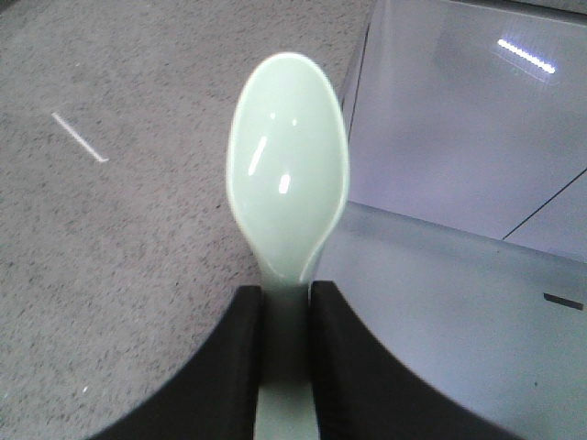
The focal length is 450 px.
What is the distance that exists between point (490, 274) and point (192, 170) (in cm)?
106.9

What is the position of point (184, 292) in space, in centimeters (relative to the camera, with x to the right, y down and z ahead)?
(-7.8, 7.4, 36.0)

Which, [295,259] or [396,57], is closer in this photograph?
[295,259]

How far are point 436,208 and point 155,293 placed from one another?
945 millimetres

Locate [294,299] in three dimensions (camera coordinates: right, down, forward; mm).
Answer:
(3, 22, 99)

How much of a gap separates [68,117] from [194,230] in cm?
17.8

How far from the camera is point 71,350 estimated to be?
1.138ft

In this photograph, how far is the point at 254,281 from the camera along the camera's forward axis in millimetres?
362

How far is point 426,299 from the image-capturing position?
119.1cm

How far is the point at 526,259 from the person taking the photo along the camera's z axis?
1242mm

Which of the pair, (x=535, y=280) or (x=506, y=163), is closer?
(x=506, y=163)

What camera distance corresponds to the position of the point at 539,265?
1.233 metres

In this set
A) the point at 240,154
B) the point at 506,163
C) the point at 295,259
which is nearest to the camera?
the point at 295,259

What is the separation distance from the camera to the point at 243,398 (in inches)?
2.76

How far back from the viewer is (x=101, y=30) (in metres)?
0.485

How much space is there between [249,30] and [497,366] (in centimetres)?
103.7

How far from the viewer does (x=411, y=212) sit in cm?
122.5

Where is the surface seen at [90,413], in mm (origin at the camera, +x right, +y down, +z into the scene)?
(-138, 154, 328)

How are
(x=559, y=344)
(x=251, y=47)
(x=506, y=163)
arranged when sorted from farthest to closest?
(x=559, y=344), (x=506, y=163), (x=251, y=47)

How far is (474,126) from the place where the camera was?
846mm

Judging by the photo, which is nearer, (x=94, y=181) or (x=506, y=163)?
(x=94, y=181)

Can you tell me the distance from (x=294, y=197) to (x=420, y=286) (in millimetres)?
1172

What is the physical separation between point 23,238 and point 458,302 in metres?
1.082
